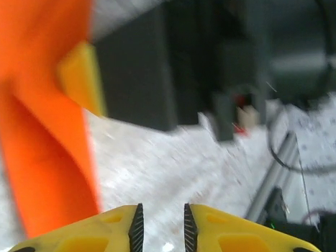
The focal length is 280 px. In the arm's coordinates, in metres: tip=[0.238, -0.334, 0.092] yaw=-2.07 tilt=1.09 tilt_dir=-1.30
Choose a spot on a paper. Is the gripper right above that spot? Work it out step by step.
Paper: at (33, 92)
Spot straight below the gripper: (32, 204)
Gap right in the image ≈ -0.009 m
Gap up in the image ≈ 0.056 m
Image right, in the arm's axes = (cos(yaw), sin(yaw)) = (cos(-2.07), sin(-2.07)) = (-0.479, -0.878)
Image up, in the arm's axes = (-sin(yaw), cos(yaw)) = (0.878, -0.479)
Move = gap right × image right + gap up × image up = -0.009 × (-0.479, -0.878) + 0.056 × (0.878, -0.479) = (0.053, -0.019) m
Target = tip + move = (0.238, -0.334) + (0.053, -0.019) = (0.291, -0.353) m
Distance to move = √(0.053² + (-0.019)²) = 0.056 m
Lined up (within 0.02 m)? 0.056 ≥ 0.02, so no
